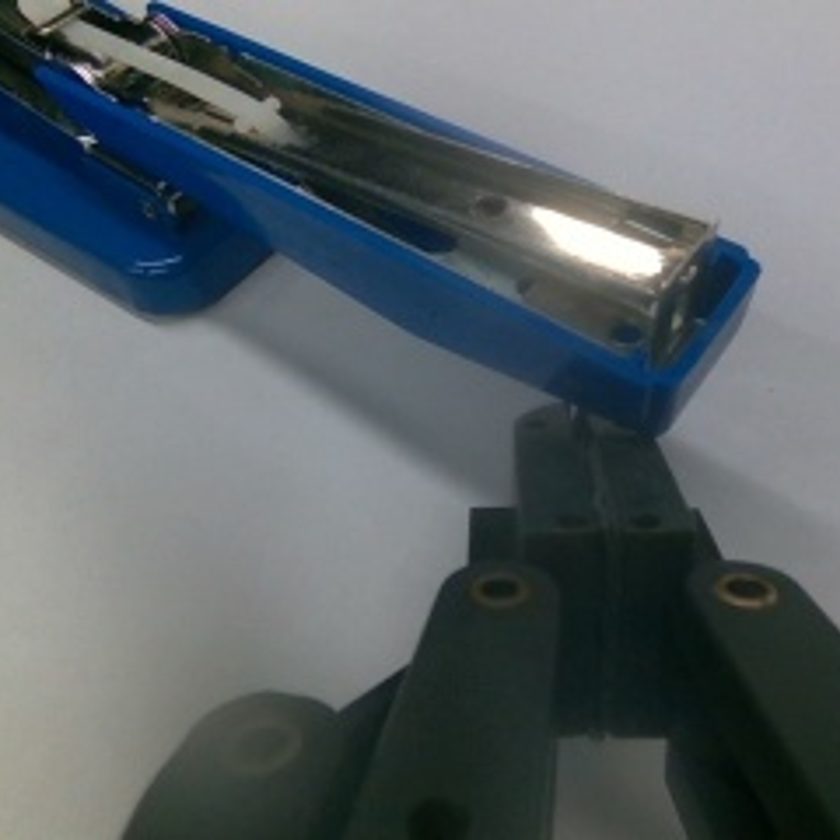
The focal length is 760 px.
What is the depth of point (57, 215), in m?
0.132
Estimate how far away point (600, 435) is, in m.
0.091
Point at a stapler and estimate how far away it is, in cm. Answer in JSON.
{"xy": [166, 152], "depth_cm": 11.2}
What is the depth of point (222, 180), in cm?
10.8
